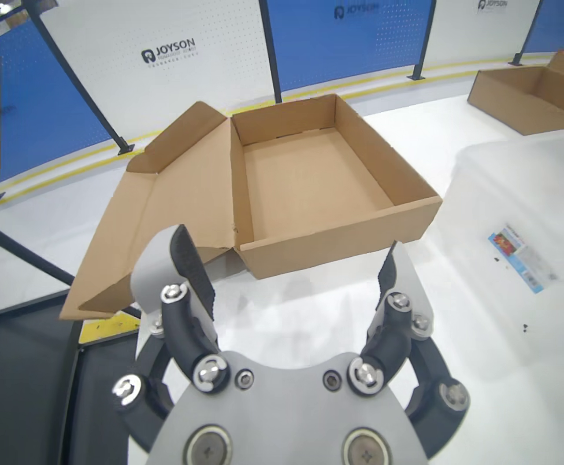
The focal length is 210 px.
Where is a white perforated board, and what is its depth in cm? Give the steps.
Location: (222, 67)
Edge pixels: (76, 73), (264, 40)
Size in pixels = √((264 − 76)² + (73 − 40)²) = 191 px
True size ≈ 126.9 cm
Distance = focal length × true size ÷ size in pixels = 210 × 126.9 ÷ 191 = 139.5 cm
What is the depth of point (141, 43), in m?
1.233
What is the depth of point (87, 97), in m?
1.308
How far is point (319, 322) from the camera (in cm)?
21.8
